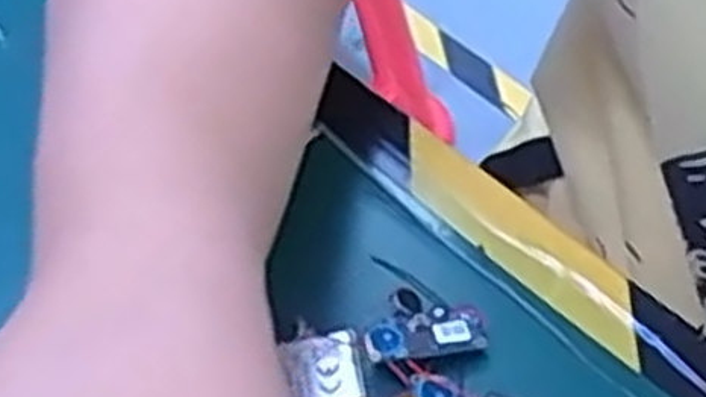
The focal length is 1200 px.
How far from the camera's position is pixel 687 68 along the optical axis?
0.877ft

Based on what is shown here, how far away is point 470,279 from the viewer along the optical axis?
295 mm

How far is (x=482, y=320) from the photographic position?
286 millimetres

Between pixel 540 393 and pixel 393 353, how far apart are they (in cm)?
3.6

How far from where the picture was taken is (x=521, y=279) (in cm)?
29.5

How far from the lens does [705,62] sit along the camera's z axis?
263mm

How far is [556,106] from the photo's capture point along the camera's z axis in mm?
415

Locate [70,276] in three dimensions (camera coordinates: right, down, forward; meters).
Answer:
(-0.048, 0.014, 0.216)

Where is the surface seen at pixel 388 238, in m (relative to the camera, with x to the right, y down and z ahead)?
(0.009, 0.010, 0.307)

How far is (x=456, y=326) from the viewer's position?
284mm

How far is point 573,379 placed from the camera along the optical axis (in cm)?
27.7

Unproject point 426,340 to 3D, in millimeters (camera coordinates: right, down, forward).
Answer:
(17, 33, 282)

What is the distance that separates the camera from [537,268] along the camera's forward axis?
0.969 feet
